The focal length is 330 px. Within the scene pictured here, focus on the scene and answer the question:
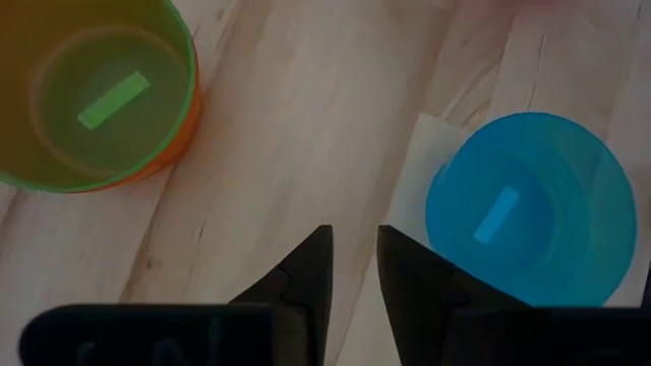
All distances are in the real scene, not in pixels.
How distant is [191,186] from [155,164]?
0.108 feet

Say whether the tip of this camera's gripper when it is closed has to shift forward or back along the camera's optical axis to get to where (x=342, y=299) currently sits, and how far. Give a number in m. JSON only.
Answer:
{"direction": "forward", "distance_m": 0.106}

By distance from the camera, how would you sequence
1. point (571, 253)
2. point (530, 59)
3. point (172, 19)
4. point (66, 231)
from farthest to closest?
point (530, 59) > point (571, 253) > point (66, 231) > point (172, 19)

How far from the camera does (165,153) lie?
174 millimetres

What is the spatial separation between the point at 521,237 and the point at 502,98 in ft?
0.337

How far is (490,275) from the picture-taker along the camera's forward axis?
0.227 metres

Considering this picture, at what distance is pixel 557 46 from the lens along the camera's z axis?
254 mm

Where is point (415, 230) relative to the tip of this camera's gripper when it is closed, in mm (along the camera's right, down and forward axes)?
(50, 11, 116)

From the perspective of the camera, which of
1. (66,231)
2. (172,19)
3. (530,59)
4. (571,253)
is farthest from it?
(530,59)

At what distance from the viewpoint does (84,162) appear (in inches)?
7.76

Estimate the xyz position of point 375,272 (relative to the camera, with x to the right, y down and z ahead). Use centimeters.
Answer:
(3.2, 5.8, 22.0)

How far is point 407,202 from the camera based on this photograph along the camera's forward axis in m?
0.227

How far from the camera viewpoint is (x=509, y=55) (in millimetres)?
247

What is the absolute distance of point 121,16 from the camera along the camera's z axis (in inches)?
7.59

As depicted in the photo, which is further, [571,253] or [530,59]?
[530,59]

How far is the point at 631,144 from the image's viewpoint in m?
0.254

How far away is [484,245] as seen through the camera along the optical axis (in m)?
0.229

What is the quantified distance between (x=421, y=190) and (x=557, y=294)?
0.109 metres

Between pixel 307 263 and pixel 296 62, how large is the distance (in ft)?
0.593

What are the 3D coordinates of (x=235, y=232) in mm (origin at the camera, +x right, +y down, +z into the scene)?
(-59, 29, 210)

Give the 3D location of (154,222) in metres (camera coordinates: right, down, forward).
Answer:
(-0.108, 0.022, 0.204)

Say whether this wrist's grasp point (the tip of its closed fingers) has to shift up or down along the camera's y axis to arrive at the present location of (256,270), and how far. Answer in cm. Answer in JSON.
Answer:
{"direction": "down", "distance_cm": 3.5}

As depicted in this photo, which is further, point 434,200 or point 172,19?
point 434,200

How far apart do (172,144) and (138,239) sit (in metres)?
0.069

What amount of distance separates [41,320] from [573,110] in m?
0.316

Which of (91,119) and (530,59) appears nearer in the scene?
(91,119)

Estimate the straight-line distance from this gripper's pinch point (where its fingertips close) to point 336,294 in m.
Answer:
0.118
